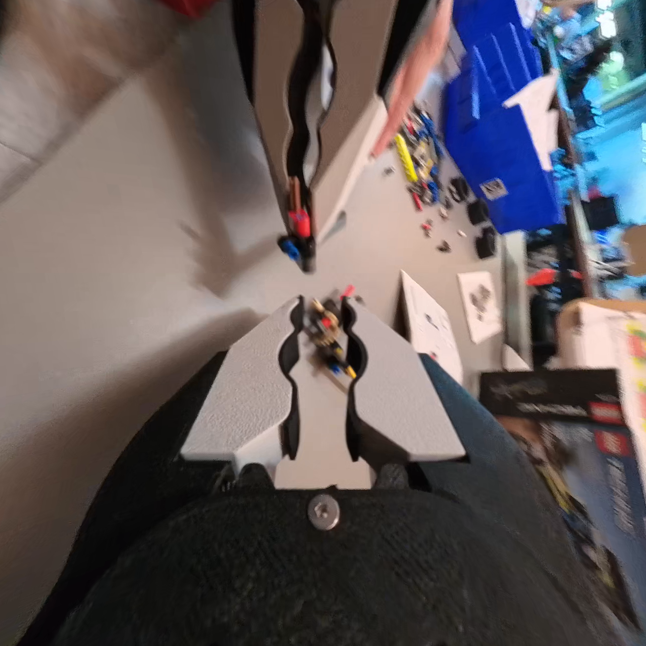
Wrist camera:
the point at (53, 341) range from camera (millimeters) ... 109
the point at (516, 205) camera distance (millimeters) ... 515
camera distance the point at (441, 309) minus the point at (238, 298) (millimeters) ... 181
the point at (506, 390)-the point at (643, 43) closer to camera ... point at (506, 390)
lens-to-point at (108, 307) distance (millimeters) ... 123
Distance (the point at (108, 307), the point at (238, 298)) (millimeters) ... 63
Euclidean the point at (506, 390)–the point at (643, 43) (millimeters) ... 6933
